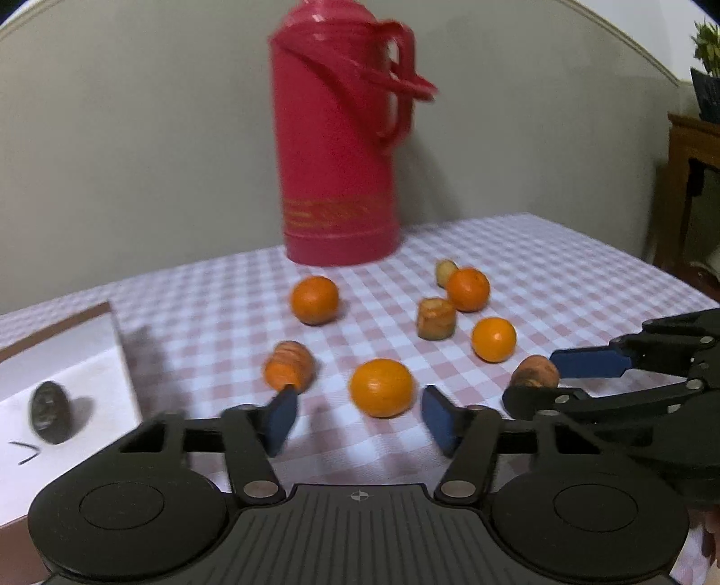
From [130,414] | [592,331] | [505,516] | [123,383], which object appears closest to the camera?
[505,516]

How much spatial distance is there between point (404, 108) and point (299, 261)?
214 millimetres

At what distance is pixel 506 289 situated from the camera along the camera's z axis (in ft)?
1.04

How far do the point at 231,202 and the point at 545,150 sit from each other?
1.982ft

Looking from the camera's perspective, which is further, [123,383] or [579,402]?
[123,383]

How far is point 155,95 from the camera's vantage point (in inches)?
13.36

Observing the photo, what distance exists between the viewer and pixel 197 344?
25.6 centimetres

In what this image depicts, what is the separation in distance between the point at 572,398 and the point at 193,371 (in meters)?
0.24

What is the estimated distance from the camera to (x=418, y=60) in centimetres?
42.7

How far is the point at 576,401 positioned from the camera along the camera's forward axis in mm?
118

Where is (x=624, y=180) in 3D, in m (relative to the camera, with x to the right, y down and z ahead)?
(0.732, -0.361, 0.671)

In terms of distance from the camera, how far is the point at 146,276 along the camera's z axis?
1.330 ft

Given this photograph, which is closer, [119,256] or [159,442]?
[159,442]

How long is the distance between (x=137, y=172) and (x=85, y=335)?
0.939 ft

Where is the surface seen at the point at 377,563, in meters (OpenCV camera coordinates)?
(0.003, 0.040, 0.042)

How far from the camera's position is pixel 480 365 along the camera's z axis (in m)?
0.22

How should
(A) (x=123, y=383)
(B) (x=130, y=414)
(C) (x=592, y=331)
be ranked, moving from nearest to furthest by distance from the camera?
(B) (x=130, y=414), (A) (x=123, y=383), (C) (x=592, y=331)

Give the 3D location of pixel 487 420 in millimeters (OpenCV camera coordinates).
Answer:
(38, 33, 93)

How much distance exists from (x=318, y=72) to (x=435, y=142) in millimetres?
279

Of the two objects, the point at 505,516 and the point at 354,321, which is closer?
the point at 505,516

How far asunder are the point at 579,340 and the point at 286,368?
22.5 cm

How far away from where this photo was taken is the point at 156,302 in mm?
329

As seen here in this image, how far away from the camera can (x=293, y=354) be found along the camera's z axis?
203 mm
